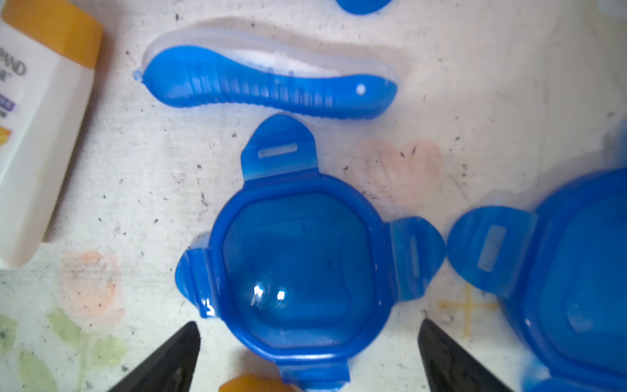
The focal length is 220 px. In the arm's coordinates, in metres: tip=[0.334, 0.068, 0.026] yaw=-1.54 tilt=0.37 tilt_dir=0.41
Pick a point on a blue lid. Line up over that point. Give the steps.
Blue lid: pixel (301, 268)
Spot straight below the gripper: (312, 315)
Error right in the picture ≈ -0.005 m
Error up in the picture ≈ 0.021 m
Picture right, in the arm's axes = (cos(yaw), sin(yaw)) = (cos(-1.54), sin(-1.54)) = (0.031, -1.000)
Picture up, in the arm's axes = (-sin(yaw), cos(yaw)) = (1.000, 0.031)
Move = error right · picture right + error up · picture up = -0.005 · (0.031, -1.000) + 0.021 · (1.000, 0.031) = (0.021, 0.006) m
Target = tip + move = (0.334, 0.068) + (0.021, 0.006) = (0.355, 0.074) m
Distance to move = √(0.021² + 0.006²) = 0.022 m
Lined up before the move (within 0.02 m)? 0.022 ≥ 0.02, so no
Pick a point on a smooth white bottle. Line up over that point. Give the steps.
Smooth white bottle: pixel (51, 34)
Spot straight below the gripper: (312, 315)
Error right in the picture ≈ -0.108 m
Error up in the picture ≈ 0.114 m
Picture right, in the arm's axes = (cos(yaw), sin(yaw)) = (cos(-1.54), sin(-1.54)) = (0.031, -1.000)
Picture up, in the arm's axes = (-sin(yaw), cos(yaw)) = (1.000, 0.031)
Move = error right · picture right + error up · picture up = -0.108 · (0.031, -1.000) + 0.114 · (1.000, 0.031) = (0.111, 0.112) m
Target = tip + move = (0.334, 0.068) + (0.111, 0.112) = (0.445, 0.180) m
Distance to move = √(0.111² + 0.112²) = 0.158 m
Lined up before the move (within 0.02 m)? 0.158 ≥ 0.02, so no
